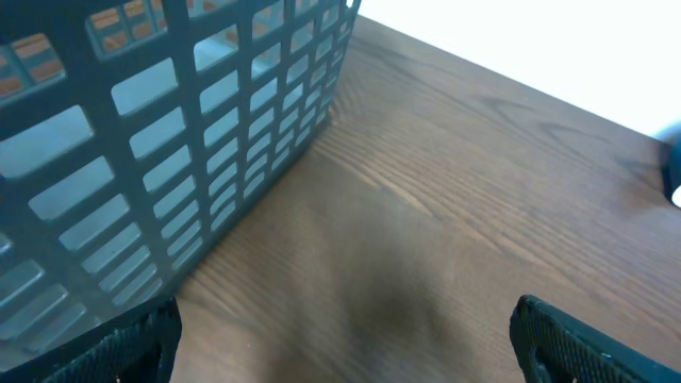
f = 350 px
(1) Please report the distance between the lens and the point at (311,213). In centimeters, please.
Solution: ~32.5 centimetres
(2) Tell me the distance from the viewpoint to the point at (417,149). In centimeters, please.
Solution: ~40.4 centimetres
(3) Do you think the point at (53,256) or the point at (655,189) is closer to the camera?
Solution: the point at (53,256)
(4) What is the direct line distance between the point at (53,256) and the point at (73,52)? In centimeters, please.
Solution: ~7.6 centimetres
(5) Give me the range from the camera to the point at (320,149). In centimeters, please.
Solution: ~37.7 centimetres
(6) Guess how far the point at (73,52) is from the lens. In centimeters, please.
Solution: ~9.2 centimetres
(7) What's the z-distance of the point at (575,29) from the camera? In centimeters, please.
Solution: ~47.4 centimetres
